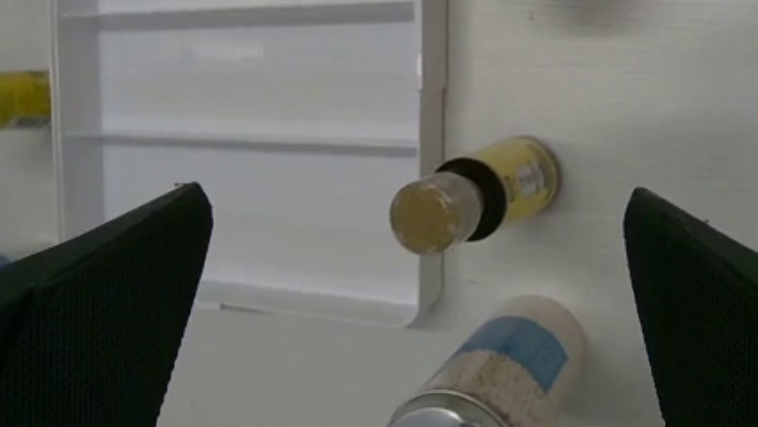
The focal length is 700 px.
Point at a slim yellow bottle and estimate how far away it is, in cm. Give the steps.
Location: (502, 182)
Endpoints: (456, 159), (492, 233)
Size in pixels = √((492 - 456)² + (233 - 159)²) = 82 px
Real size ≈ 3.5 cm
Depth = focal length × real size / size in pixels = 700 × 3.5 / 82 = 29.9 cm
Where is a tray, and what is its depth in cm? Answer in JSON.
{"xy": [249, 11], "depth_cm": 45.2}
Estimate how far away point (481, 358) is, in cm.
31.0
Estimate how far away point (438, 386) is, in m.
0.285
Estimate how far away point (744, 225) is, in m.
0.357
